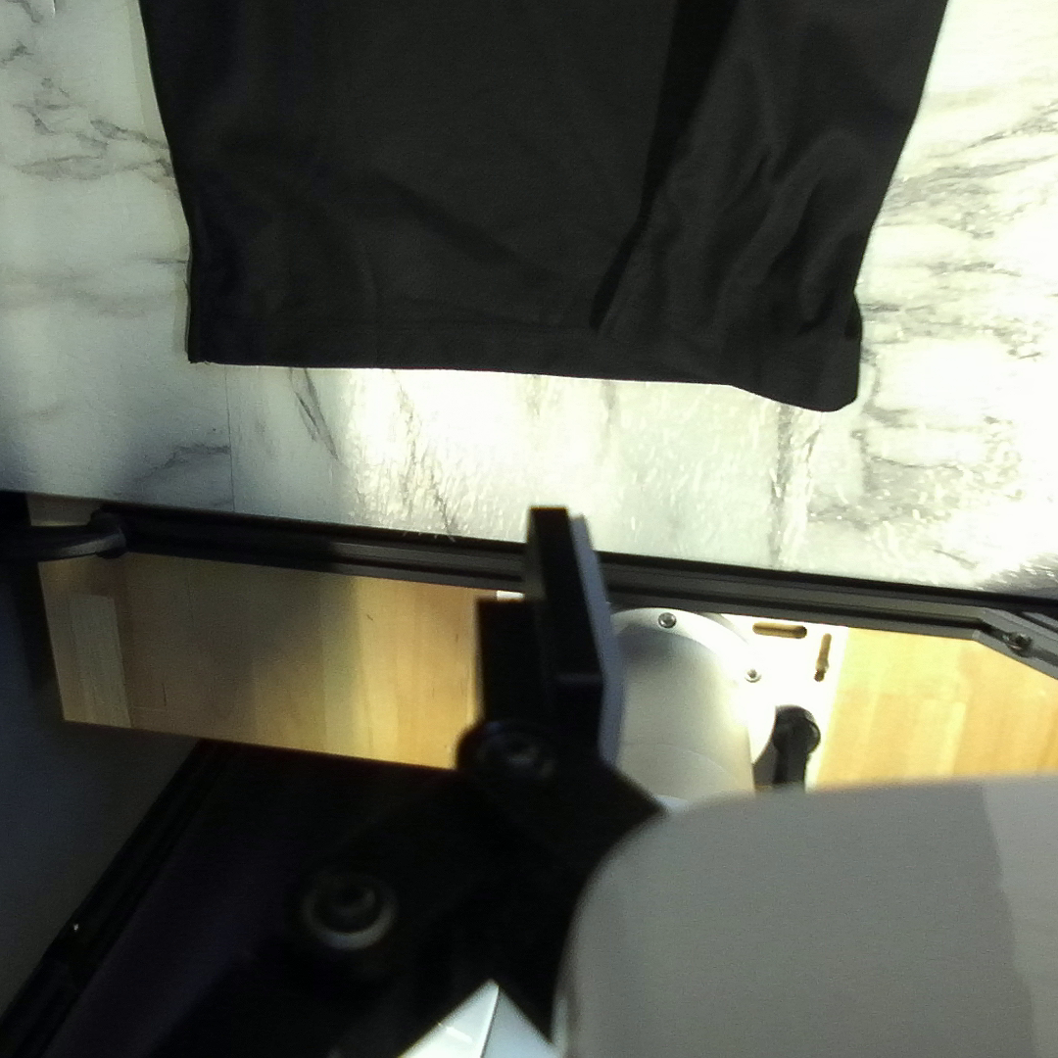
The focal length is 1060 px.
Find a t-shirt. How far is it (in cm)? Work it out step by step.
Position in the image: (514, 185)
Opposite edges: (183, 205), (879, 205)
Span in pixels = 879 - 183 = 696 px
Real span ≈ 32.8 cm
Distance = focal length * real span / span in pixels = 1060 * 32.8 / 696 = 50.0 cm
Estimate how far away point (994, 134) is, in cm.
45.1
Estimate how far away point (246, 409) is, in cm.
57.5
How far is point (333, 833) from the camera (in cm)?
93.7
